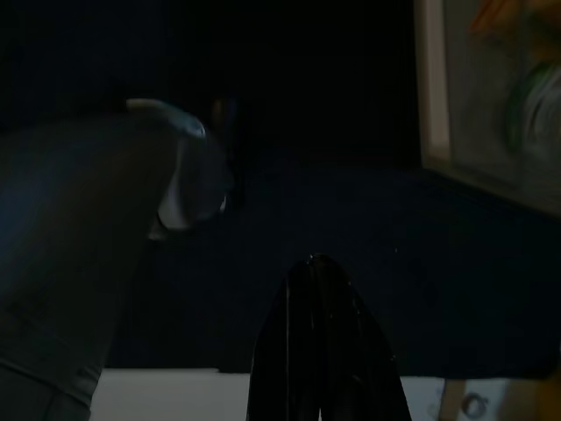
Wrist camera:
Of point (536, 406) and point (303, 181), which has the smaller depth?
Point (303, 181).
How far is point (512, 364) from me, looking through this camera?
79.8 centimeters.
What's the distance from my viewpoint to point (323, 201)?
66.1 centimeters.
Range to point (421, 388)?
79.2 centimeters.
I wonder if point (265, 165) is further away from the camera than point (166, 210).
Yes.
